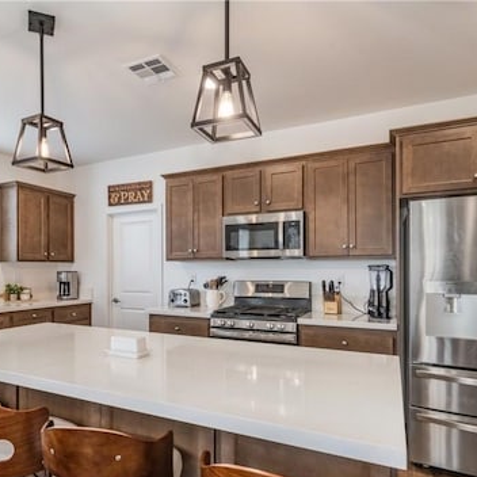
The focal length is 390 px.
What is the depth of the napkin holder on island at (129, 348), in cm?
191.7
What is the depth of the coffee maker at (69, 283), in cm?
528.1
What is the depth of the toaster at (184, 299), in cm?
434.4
